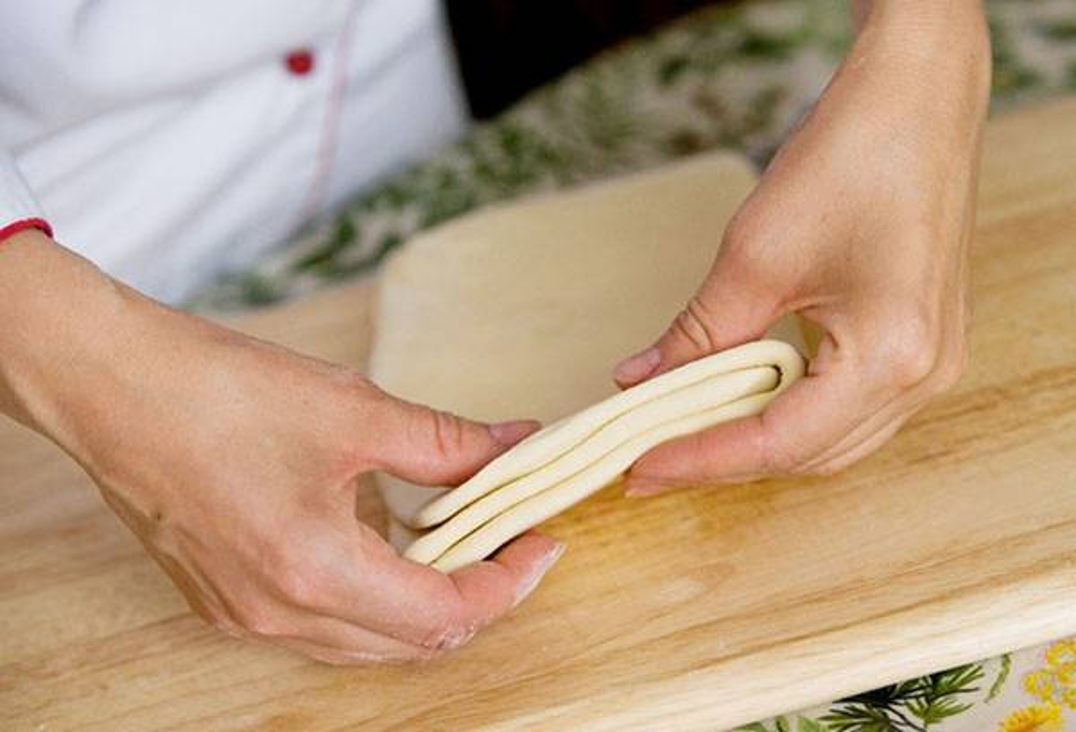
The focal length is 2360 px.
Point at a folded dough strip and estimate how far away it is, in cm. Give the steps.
Position in the image: (601, 417)
Edge pixels: (407, 521), (780, 341)
Apparent size = √((780 − 407)² + (521 − 341)²) = 414 px
Actual size ≈ 14.0 cm
Depth = focal length × actual size ÷ apparent size = 2360 × 14.0 ÷ 414 = 79.8 cm
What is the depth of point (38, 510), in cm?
93.9
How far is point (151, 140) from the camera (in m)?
1.061
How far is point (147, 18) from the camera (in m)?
1.007
